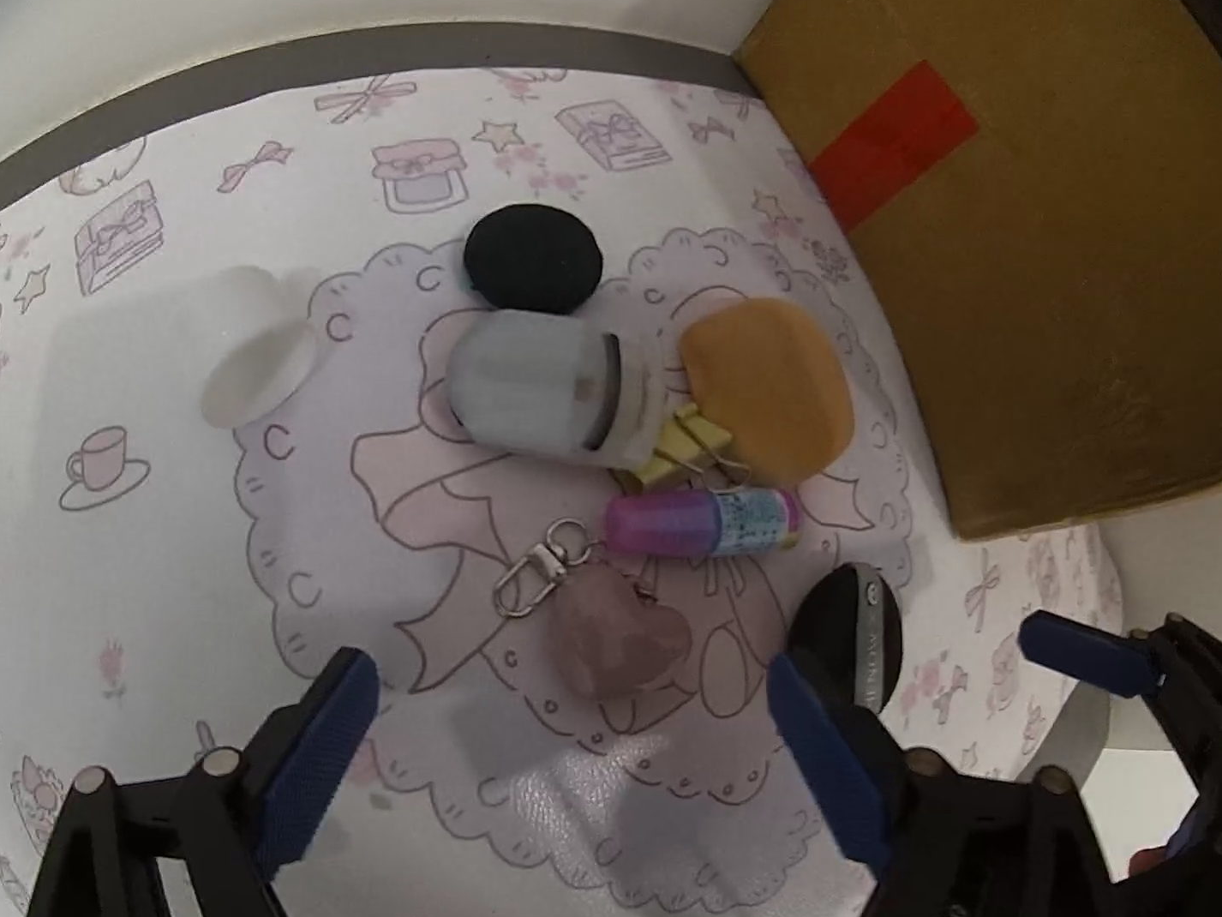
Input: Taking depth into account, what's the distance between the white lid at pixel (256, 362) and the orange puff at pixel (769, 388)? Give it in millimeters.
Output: 137 mm
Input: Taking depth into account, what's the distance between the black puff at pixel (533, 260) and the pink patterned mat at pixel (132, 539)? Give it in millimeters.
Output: 133 mm
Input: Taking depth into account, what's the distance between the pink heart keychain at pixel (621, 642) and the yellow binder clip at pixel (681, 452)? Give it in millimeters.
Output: 51 mm
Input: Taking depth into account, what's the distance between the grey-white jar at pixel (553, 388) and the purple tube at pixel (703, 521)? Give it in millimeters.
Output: 48 mm
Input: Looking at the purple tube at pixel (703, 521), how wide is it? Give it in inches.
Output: 0.7 in
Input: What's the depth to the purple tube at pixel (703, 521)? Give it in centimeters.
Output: 12.6 cm
